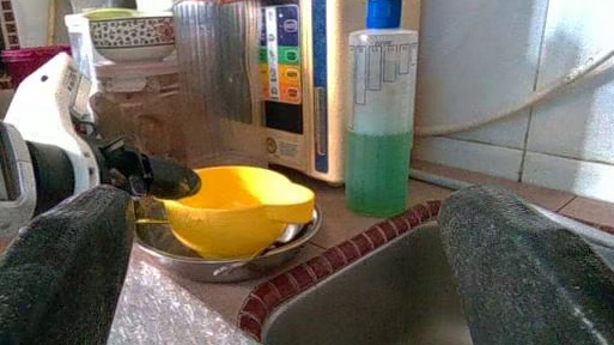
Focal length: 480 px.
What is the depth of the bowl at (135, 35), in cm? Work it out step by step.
Actual size ≈ 9.2 cm
Edges: (91, 35), (174, 35)
Size in the image = 174 - 91 = 83 px
Distance from the camera = focal length × actual size / size in the image = 480 × 9.2 / 83 = 53.2 cm
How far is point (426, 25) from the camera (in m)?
0.570
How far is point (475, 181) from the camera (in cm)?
53.7
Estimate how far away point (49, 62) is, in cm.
30.6
